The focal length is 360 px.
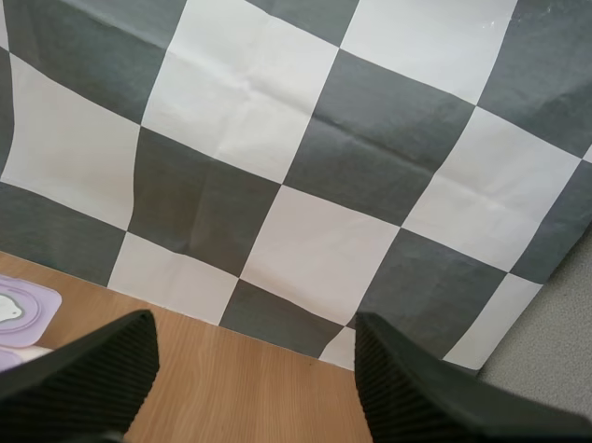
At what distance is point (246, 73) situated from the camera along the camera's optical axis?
0.370 m

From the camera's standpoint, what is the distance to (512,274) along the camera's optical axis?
466 millimetres

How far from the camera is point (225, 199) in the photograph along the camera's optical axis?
0.411 metres

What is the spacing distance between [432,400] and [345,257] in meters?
0.389

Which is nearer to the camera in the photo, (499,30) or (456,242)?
(499,30)

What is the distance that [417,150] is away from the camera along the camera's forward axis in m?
0.400

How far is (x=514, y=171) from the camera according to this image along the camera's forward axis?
0.416m

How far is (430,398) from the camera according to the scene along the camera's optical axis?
0.210 ft

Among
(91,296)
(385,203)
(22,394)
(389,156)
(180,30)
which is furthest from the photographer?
(91,296)

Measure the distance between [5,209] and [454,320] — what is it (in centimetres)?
59.3

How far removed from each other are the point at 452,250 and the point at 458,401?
427mm

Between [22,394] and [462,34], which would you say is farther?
[462,34]

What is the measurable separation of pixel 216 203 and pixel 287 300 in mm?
165

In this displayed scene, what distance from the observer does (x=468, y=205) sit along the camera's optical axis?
43.2 cm

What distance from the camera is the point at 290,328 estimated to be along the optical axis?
509 millimetres

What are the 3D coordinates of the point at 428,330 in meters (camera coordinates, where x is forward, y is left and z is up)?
(0.493, -0.182, -0.151)

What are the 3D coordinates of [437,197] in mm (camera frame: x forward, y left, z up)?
(426, -167, 29)

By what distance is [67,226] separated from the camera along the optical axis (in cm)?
45.6

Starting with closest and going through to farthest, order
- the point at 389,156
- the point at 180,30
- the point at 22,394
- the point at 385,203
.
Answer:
the point at 22,394
the point at 180,30
the point at 389,156
the point at 385,203

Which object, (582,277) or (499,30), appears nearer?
(499,30)

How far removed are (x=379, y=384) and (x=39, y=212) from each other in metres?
0.498

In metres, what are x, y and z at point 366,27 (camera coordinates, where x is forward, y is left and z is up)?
(0.367, -0.072, 0.197)

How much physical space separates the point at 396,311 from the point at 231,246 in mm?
234
